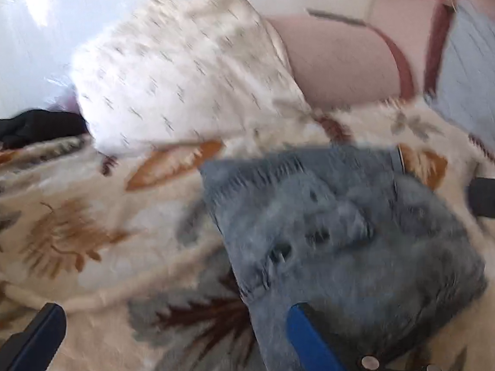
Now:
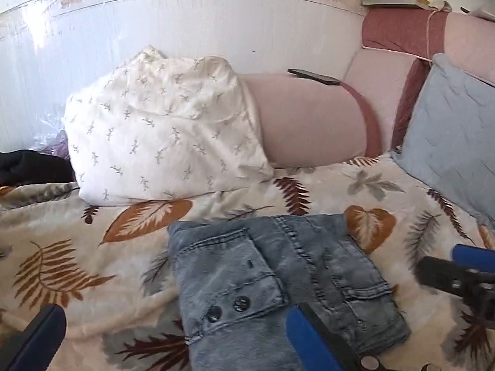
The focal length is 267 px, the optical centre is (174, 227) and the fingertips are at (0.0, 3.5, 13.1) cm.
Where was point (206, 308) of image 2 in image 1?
[269, 248]
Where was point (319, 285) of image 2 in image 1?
[399, 219]
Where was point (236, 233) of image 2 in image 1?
[286, 165]
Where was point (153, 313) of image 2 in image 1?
[191, 270]
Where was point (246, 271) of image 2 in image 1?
[310, 204]
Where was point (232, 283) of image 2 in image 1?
[298, 216]
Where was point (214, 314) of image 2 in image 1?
[282, 254]
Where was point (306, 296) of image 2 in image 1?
[391, 229]
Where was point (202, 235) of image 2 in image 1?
[245, 169]
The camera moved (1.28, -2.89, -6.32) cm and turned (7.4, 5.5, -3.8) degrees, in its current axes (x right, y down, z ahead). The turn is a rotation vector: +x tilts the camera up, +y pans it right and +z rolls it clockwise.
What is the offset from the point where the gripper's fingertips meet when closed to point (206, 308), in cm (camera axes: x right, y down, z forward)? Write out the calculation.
Same point in image 1: (269, 248)
Lens distortion: small
With the camera's turn undone = (269, 248) rotated by (-7.4, -5.5, 3.8) degrees = (240, 288)
Disparity in x = 240 − 206 = 34 px
Pixels from centre = 240 − 174 = 66 px
Depth = (focal length × move right − pixels from centre × move ahead) ÷ disparity = (267 × 1.28 − 66 × (-6.32)) ÷ 34 = (341.76 − (-417.12)) ÷ 34 = 758.88 ÷ 34 = 22.3 cm
Right of the camera ≈ 2.8 cm
Down from the camera ≈ 7.0 cm
Offset = (right, down, depth) − fingertips = (2.8, 7.0, 22.3) − (0.0, 3.5, 13.1) = (2.8, 3.5, 9.2) cm
Between the fingers? no
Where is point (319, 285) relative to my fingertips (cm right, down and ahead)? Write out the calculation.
Same point in image 1: (399, 219)
Lens distortion: too large to triangulate
Depth by eye ≈ 21.5 cm
Right of the camera ≈ 13.3 cm
Down from the camera ≈ 5.3 cm
Offset = (right, down, depth) − fingertips = (13.3, 5.3, 21.5) − (0.0, 3.5, 13.1) = (13.3, 1.8, 8.4) cm
Between the fingers? no
